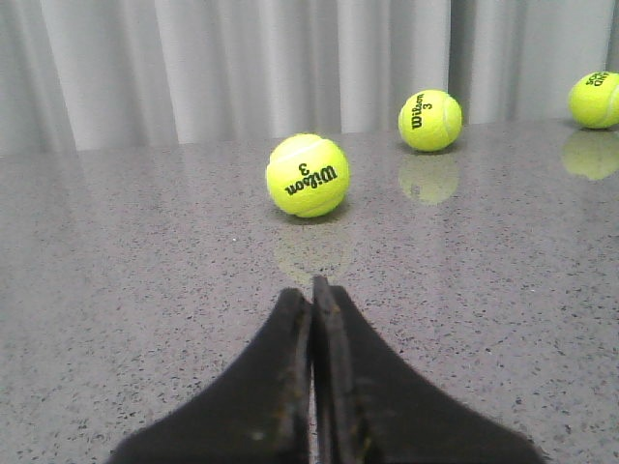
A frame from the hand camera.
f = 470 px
**Question:** gripper aperture needed for the tennis ball seen at <308, 174>?
**Answer:** 6.5 centimeters

